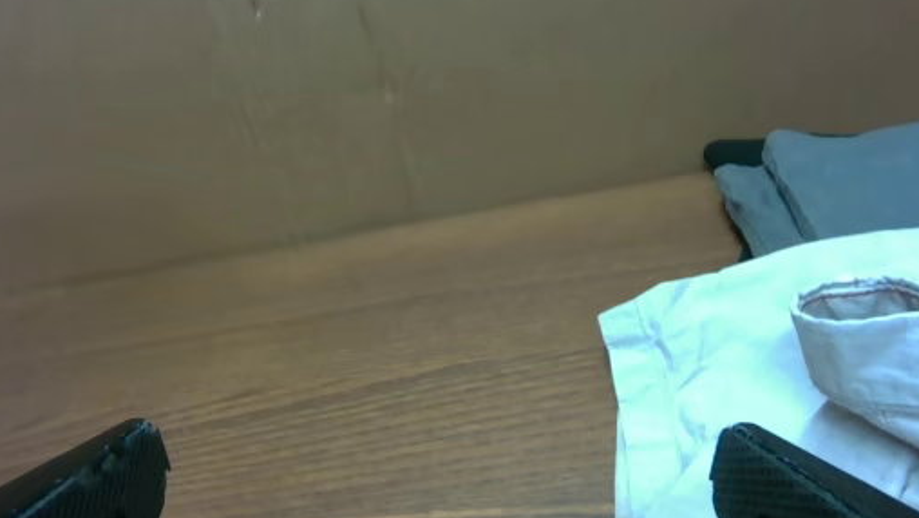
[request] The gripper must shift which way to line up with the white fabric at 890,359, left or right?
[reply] That's right.
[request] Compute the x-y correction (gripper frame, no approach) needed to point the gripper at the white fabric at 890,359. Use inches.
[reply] Move 6.5 in to the right and 2.3 in down.
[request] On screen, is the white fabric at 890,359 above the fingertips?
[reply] Yes.
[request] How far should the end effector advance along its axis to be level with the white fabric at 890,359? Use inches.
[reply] Approx. 4.1 in.
